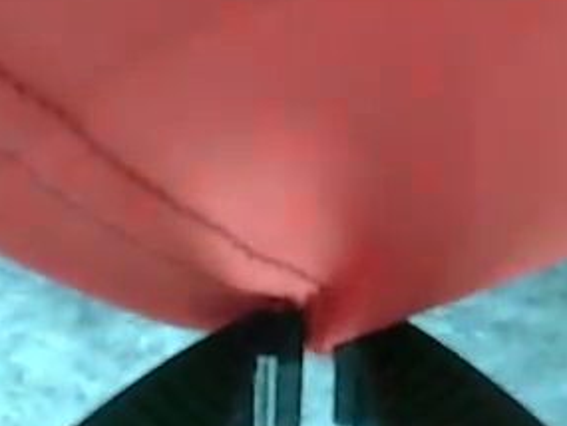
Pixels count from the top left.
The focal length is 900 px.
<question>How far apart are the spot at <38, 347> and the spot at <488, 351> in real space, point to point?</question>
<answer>7.3 cm.</answer>
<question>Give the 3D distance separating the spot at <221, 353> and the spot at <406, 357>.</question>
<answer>2.3 cm.</answer>
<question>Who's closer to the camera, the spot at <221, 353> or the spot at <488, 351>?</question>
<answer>The spot at <221, 353>.</answer>
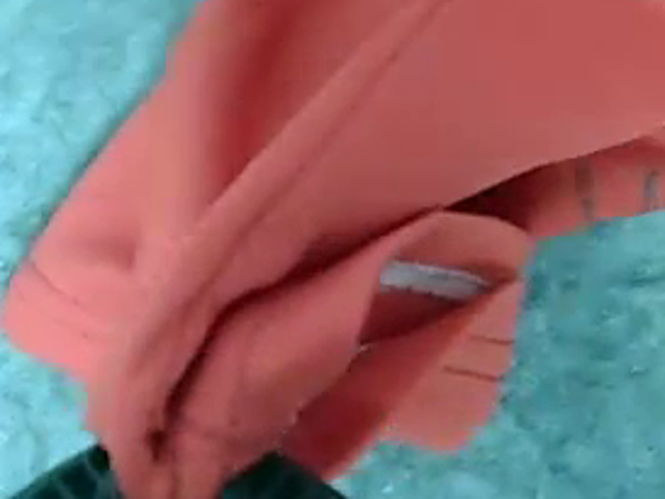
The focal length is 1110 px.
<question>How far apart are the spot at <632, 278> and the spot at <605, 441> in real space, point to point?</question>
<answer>3.6 cm.</answer>
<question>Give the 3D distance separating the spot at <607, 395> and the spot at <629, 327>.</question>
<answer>1.5 cm.</answer>
